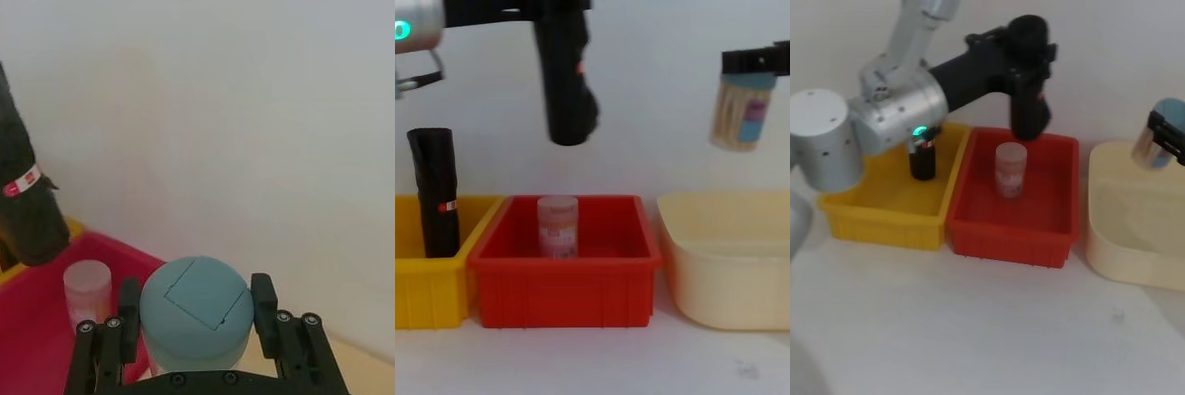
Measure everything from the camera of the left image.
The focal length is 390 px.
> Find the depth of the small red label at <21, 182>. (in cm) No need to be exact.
25
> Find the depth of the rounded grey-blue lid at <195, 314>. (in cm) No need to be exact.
15
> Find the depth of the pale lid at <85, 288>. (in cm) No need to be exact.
39
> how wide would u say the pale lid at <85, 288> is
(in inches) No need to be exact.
2
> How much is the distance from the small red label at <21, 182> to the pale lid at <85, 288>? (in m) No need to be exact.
0.17
